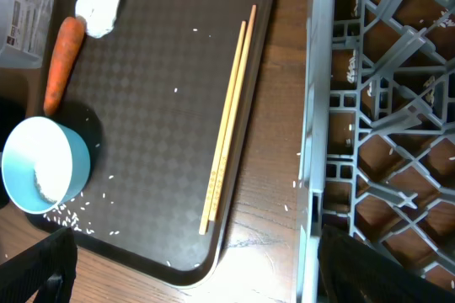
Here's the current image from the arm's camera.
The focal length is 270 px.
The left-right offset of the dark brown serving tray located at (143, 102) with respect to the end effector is 2.8 inches to the left.
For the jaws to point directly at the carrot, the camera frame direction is up.
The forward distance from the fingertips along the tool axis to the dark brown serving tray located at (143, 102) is 10.3 inches.
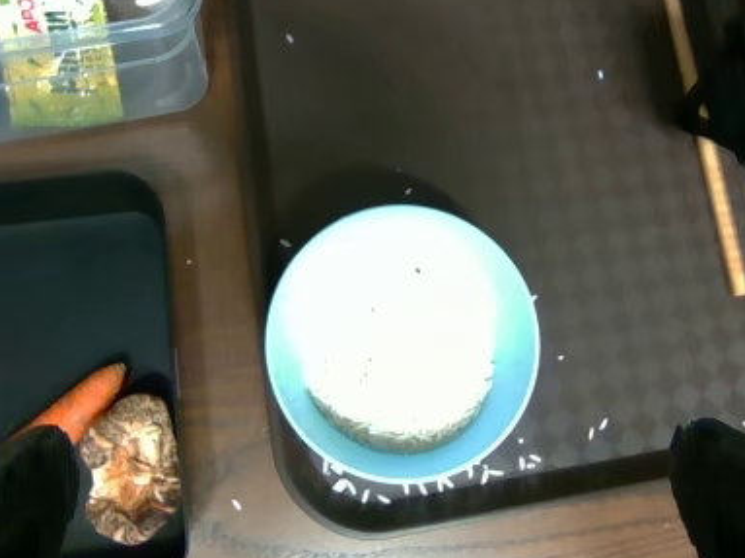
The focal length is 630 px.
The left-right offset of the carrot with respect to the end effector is 5.1 inches to the left.
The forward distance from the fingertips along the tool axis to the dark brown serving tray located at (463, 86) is 11.1 inches.
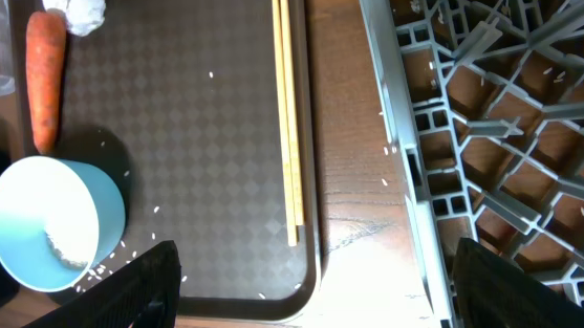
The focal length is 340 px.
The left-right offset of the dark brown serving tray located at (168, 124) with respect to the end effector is 5.7 inches to the left.
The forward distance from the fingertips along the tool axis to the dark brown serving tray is 8.8 inches.
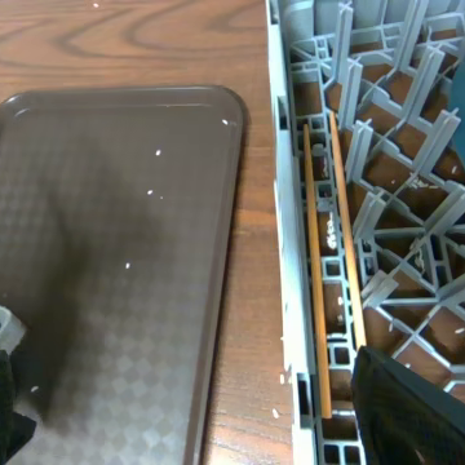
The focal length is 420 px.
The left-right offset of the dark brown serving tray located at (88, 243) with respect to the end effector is 3.8 inches to the left.
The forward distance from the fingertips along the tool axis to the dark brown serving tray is 11.7 inches.
